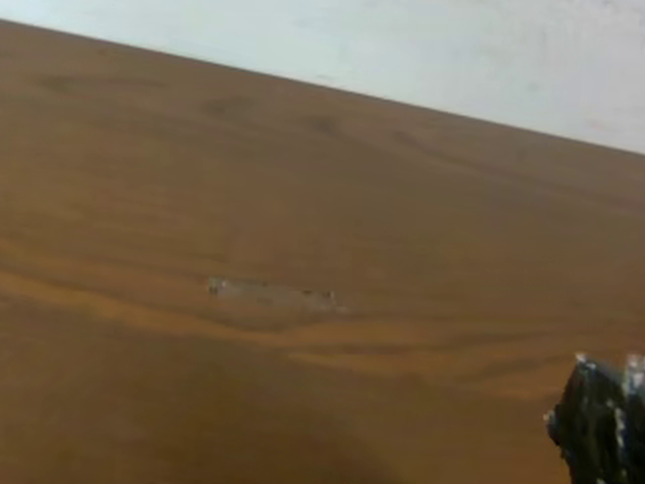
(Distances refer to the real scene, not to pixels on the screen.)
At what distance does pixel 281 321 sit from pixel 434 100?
354 millimetres

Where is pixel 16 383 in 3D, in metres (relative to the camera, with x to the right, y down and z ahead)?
(-0.138, 0.064, 0.278)

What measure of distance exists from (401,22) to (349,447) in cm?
40.7

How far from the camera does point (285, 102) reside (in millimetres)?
574

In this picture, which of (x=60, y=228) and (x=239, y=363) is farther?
(x=60, y=228)

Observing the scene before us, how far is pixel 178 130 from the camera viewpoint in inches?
19.20

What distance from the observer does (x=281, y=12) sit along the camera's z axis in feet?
1.871

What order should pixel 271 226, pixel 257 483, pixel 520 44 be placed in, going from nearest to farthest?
pixel 257 483 < pixel 271 226 < pixel 520 44

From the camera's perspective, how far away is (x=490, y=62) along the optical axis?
24.40 inches

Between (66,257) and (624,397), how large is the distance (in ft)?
1.040

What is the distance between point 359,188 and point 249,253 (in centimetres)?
13.0

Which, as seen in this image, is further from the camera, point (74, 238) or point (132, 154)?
point (132, 154)

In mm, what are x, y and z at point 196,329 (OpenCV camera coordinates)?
(-67, 46, 337)

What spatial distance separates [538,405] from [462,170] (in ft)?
0.794

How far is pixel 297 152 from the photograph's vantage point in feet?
1.671

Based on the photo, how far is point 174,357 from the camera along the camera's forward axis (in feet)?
1.045

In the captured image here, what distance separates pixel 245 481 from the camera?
0.280m

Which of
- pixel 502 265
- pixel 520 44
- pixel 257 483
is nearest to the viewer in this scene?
pixel 257 483

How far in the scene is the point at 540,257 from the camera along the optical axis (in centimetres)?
48.9

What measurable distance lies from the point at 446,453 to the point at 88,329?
7.24 inches

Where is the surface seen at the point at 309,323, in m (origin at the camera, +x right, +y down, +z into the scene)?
(-0.009, 0.045, 0.366)

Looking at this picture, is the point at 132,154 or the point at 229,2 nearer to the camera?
the point at 132,154

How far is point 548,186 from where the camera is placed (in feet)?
1.909
